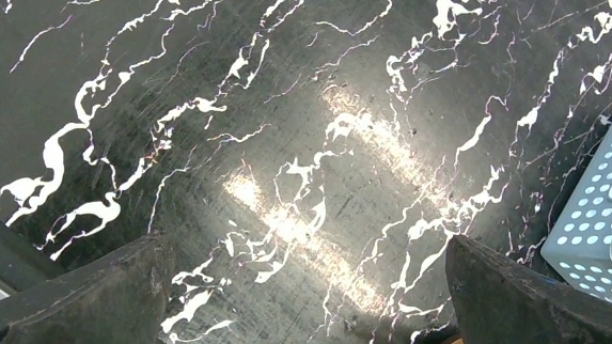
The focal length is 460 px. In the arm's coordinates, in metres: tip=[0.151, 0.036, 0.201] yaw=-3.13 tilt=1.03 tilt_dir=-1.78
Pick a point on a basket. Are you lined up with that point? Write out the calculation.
Basket: at (605, 222)
Where the gripper would land if lowered straight down: (217, 242)
Error right in the image ≈ 0.305 m
Error up in the image ≈ 0.017 m
Image right, in the arm's axes = (cos(yaw), sin(yaw)) = (cos(-3.13), sin(-3.13)) = (-1.000, -0.012)
Image up, in the arm's axes = (-sin(yaw), cos(yaw)) = (0.012, -1.000)
Move = error right × image right + error up × image up = 0.305 × (-1.000, -0.012) + 0.017 × (0.012, -1.000) = (-0.305, -0.021) m
New position = tip + move = (0.151, 0.036) + (-0.305, -0.021) = (-0.154, 0.015) m
Distance to move = √((-0.305)² + (-0.021)²) = 0.306 m
Lined up (within 0.02 m)? 0.306 ≥ 0.02, so no
